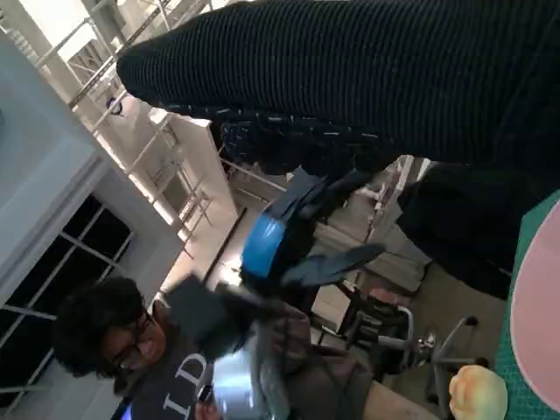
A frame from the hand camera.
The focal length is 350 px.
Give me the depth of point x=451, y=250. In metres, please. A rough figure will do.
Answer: Estimated at 1.47 m.
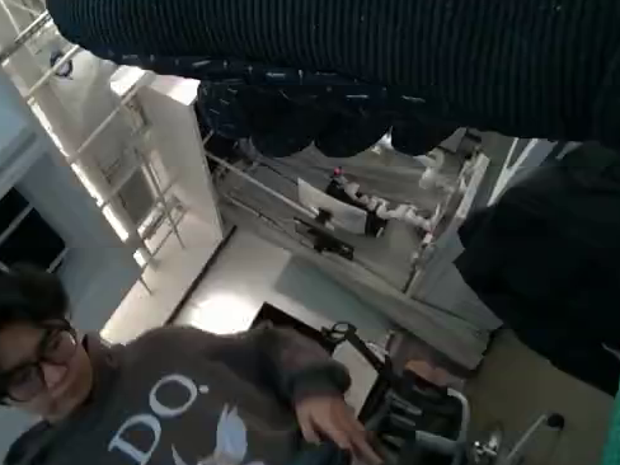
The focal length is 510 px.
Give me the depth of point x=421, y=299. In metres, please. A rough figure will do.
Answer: Estimated at 4.33 m.
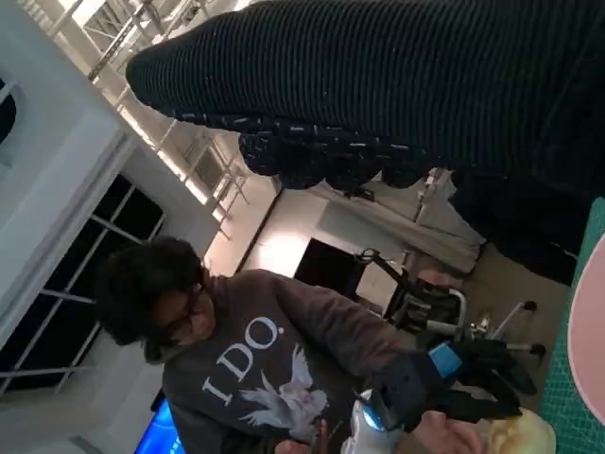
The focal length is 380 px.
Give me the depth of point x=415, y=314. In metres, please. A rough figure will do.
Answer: Estimated at 2.41 m.
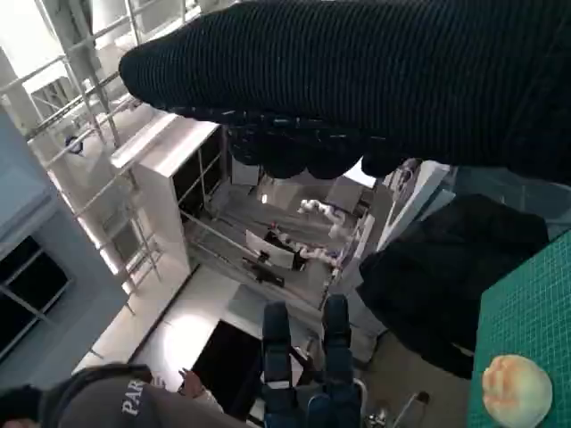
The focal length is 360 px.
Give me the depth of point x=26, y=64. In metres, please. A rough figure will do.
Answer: Estimated at 1.94 m.
